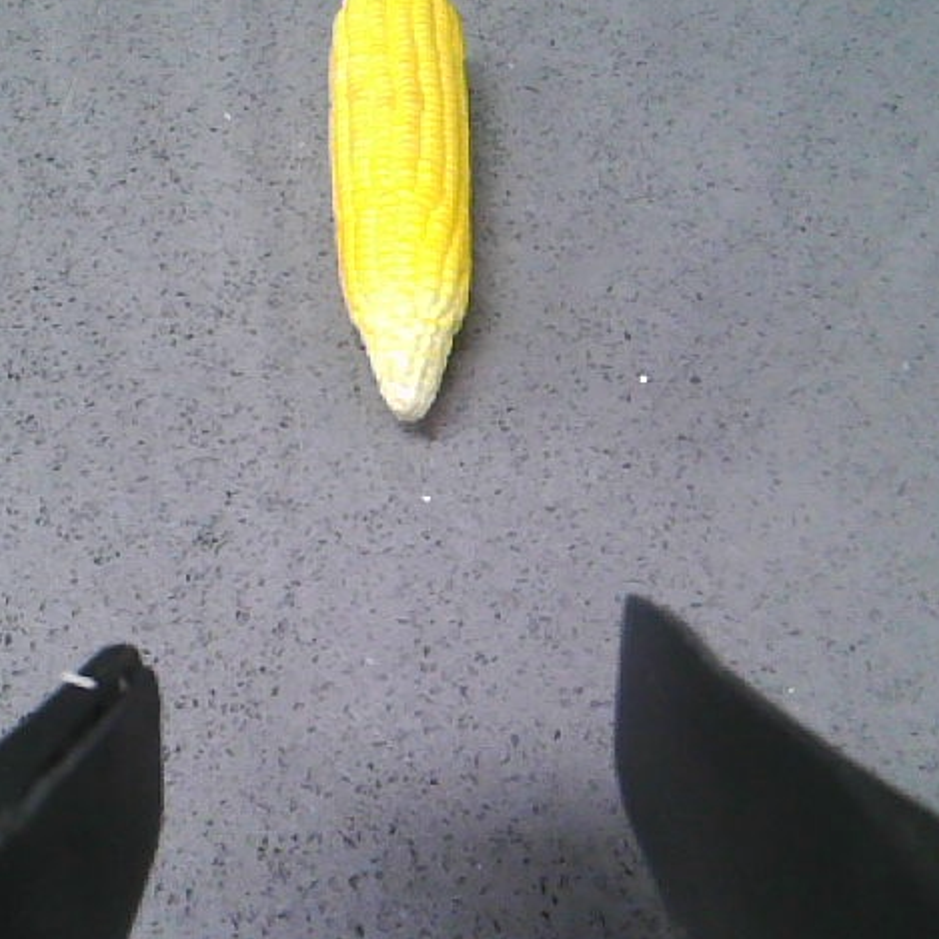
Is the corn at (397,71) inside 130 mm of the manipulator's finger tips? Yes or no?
no
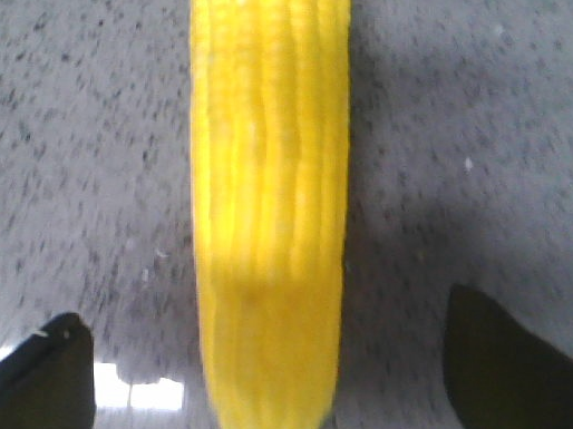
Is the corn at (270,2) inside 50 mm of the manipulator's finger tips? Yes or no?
no
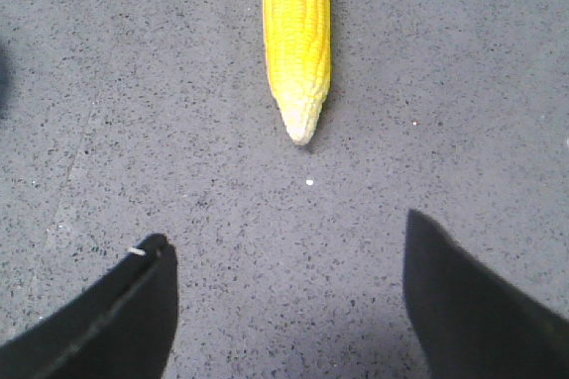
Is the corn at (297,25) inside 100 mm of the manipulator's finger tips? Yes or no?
no
